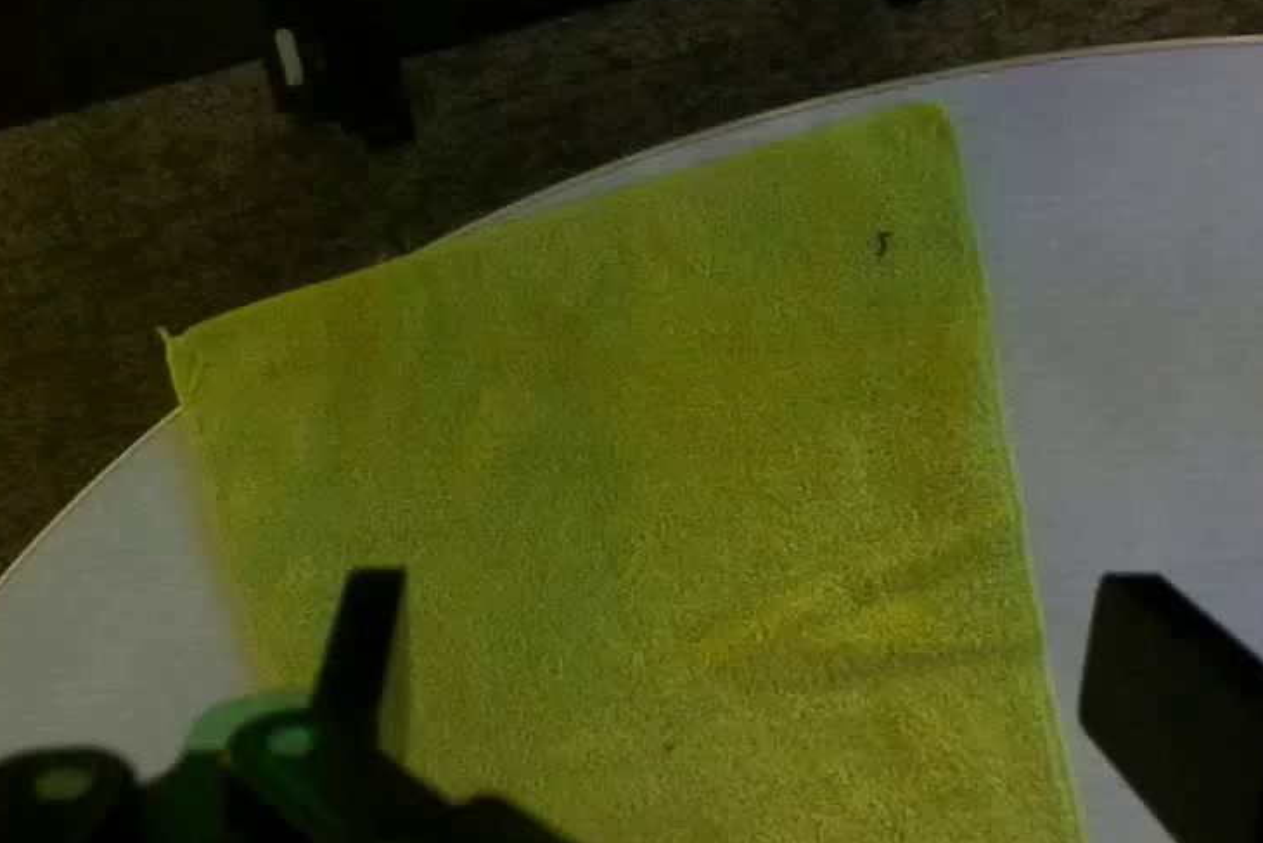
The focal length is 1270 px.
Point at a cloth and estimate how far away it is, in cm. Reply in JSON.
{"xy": [634, 411], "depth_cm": 50.0}
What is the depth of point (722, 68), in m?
1.176
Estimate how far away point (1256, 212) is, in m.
0.453
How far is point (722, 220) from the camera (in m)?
0.478
